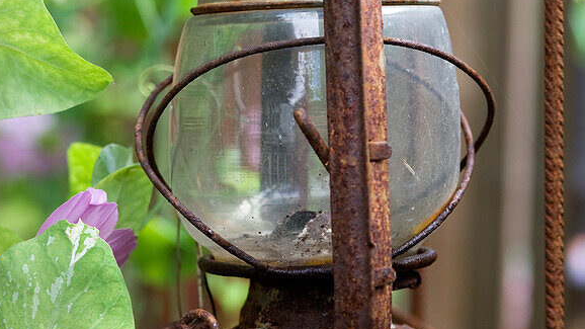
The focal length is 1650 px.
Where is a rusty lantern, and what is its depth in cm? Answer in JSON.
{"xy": [310, 155], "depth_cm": 50.3}
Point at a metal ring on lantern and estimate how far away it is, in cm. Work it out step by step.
Location: (251, 52)
Opposite edges: (135, 145), (489, 132)
Apparent size = √((489 − 135)² + (145 − 132)²) = 354 px
Physical size ≈ 11.0 cm
Depth = focal length × physical size ÷ apparent size = 1650 × 11.0 ÷ 354 = 51.3 cm
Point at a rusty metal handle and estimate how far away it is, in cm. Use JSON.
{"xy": [352, 104], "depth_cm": 45.1}
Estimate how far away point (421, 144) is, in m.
0.508
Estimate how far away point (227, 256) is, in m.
0.532
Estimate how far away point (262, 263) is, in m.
0.498
